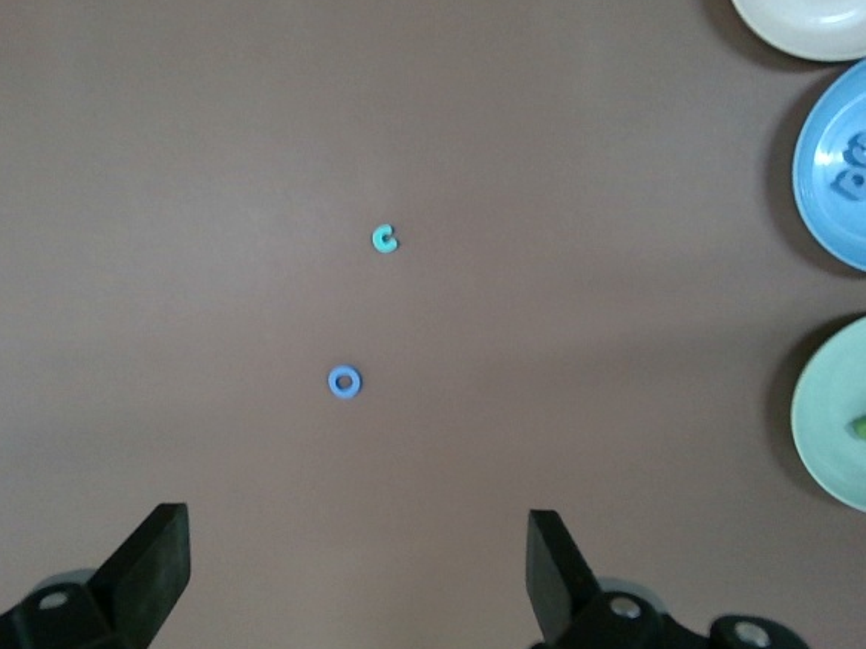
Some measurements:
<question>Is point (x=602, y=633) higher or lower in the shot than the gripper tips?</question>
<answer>lower</answer>
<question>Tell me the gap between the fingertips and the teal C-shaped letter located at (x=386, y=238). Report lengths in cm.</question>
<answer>43.4</answer>
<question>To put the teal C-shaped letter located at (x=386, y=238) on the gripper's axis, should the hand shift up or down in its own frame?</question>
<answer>up</answer>
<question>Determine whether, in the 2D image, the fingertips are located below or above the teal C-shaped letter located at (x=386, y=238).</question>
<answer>below</answer>
